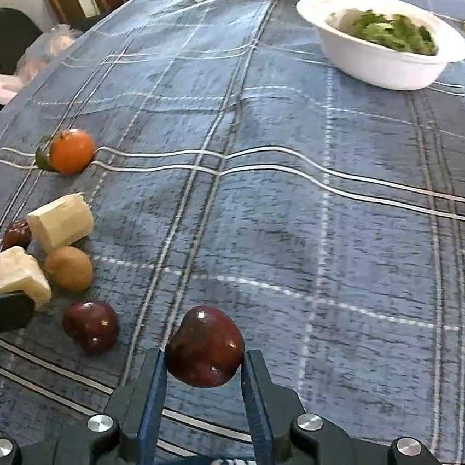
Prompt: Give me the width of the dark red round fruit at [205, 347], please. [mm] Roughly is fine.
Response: 26 millimetres.

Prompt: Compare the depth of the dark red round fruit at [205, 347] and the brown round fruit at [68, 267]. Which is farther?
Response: The brown round fruit.

